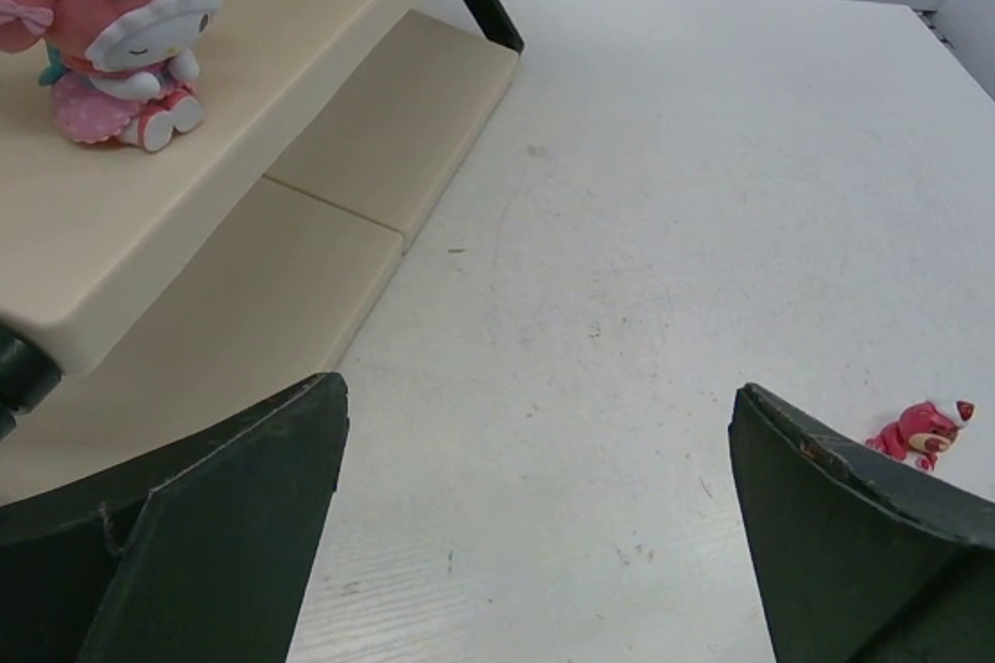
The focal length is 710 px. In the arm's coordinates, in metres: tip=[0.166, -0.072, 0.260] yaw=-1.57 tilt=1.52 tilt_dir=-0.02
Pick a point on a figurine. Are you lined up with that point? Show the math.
Figurine: pixel (927, 427)
Where the gripper would land, going straight down: (412, 640)
Gap right in the picture ≈ 0.307 m
Gap up in the picture ≈ 0.138 m
Picture right, in the arm's axes = (cos(yaw), sin(yaw)) = (cos(-1.57), sin(-1.57)) = (0.001, -1.000)
Picture up, in the arm's axes = (-sin(yaw), cos(yaw)) = (1.000, 0.001)
Move = gap right * picture right + gap up * picture up = 0.307 * (0.001, -1.000) + 0.138 * (1.000, 0.001) = (0.138, -0.307) m
Goal = tip + move = (0.166, -0.072) + (0.138, -0.307) = (0.304, -0.379) m
Distance to move = sqrt(0.138^2 + (-0.307)^2) = 0.337 m
Lined up (within 0.02 m)? 0.337 >= 0.02, so no
